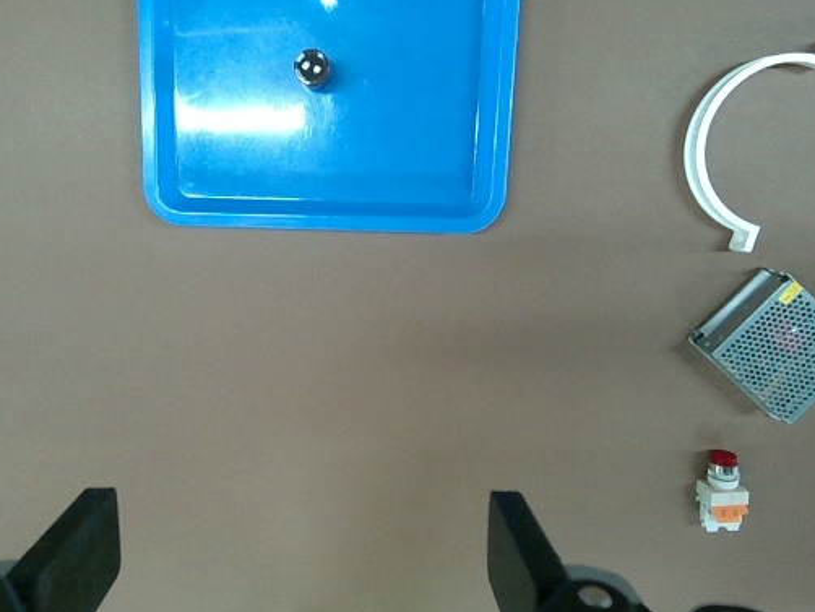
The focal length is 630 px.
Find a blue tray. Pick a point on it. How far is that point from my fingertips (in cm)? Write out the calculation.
Where the fingertips would meet: at (303, 525), depth ≈ 16.4 cm
Blue tray: at (396, 146), depth ≈ 59.5 cm
Forward = object depth - fingertip depth = 59.5 - 16.4 = 43.1 cm
Right of the fingertips ≈ 6.1 cm
Down from the fingertips ≈ -19.5 cm
Total distance = √(forward² + right² + down²) = √(43.1² + 6.1² + (-19.5)²) = 47.7 cm
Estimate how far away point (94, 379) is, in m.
0.650
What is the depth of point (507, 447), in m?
0.653
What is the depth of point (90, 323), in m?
0.638
